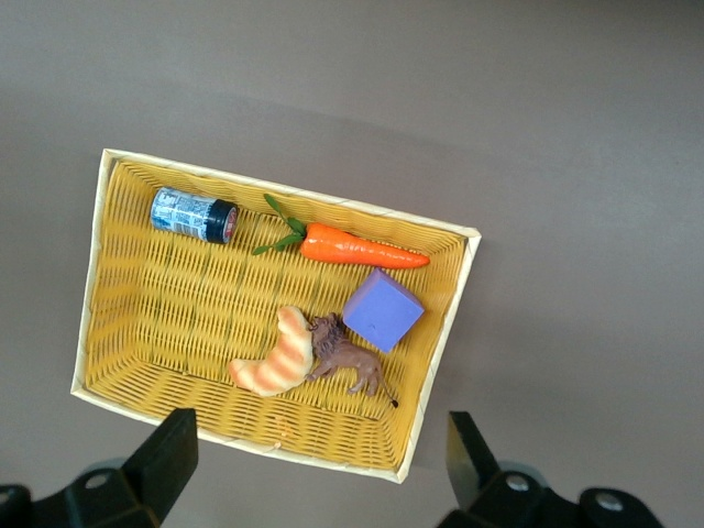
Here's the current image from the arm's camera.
The forward offset of the brown basket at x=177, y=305 from the gripper's fingertips along the gripper's pointing direction is 13.6 in.
To bring the tool in line with the brown basket, nudge it left.
